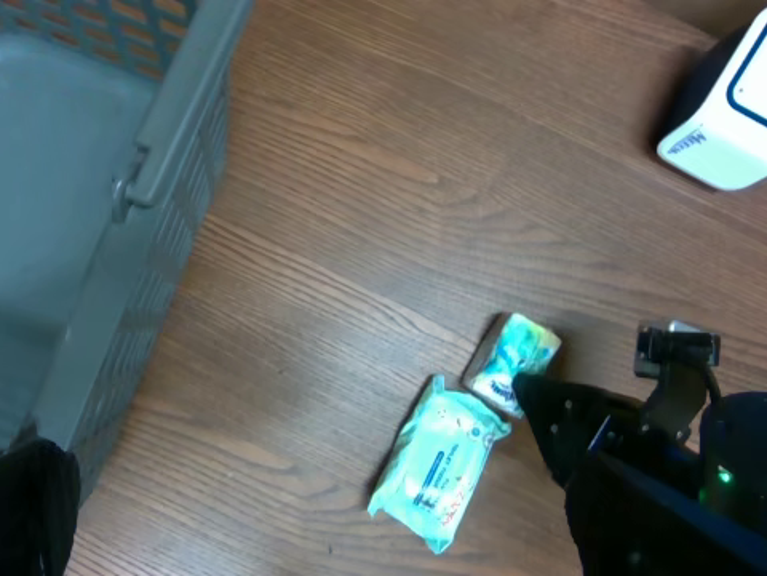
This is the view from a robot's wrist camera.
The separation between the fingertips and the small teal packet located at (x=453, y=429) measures 360 millimeters.
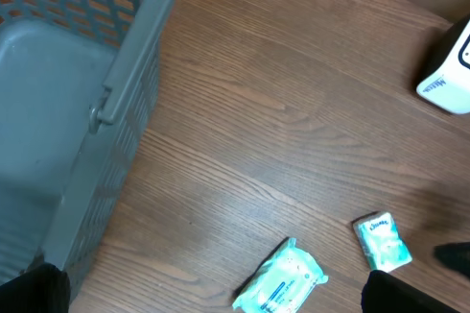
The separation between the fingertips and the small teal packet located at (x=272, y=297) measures 358 millimeters.
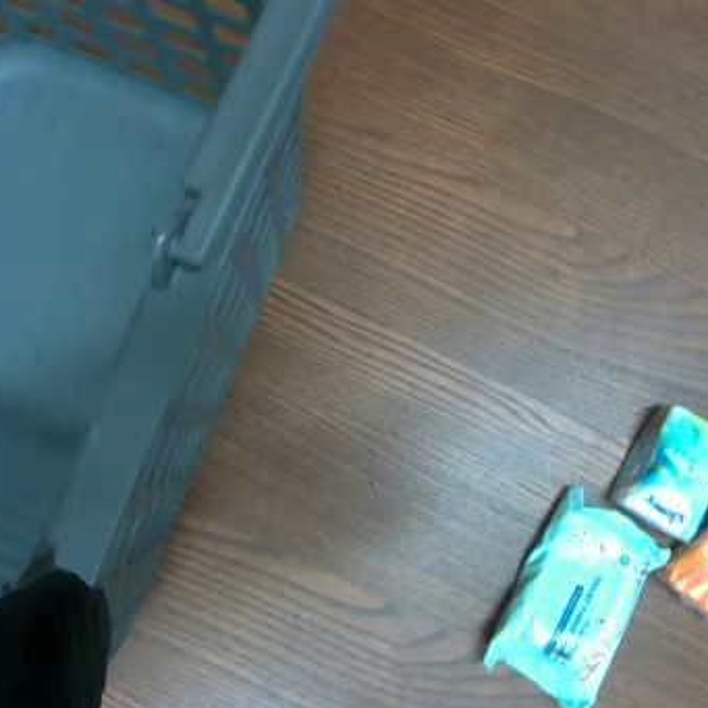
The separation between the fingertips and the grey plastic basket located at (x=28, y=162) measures 444 millimeters.
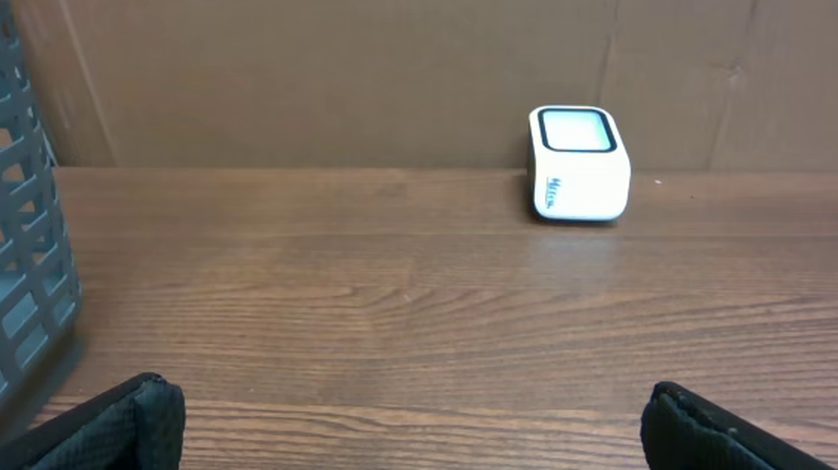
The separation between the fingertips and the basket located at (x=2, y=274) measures 273 millimeters.
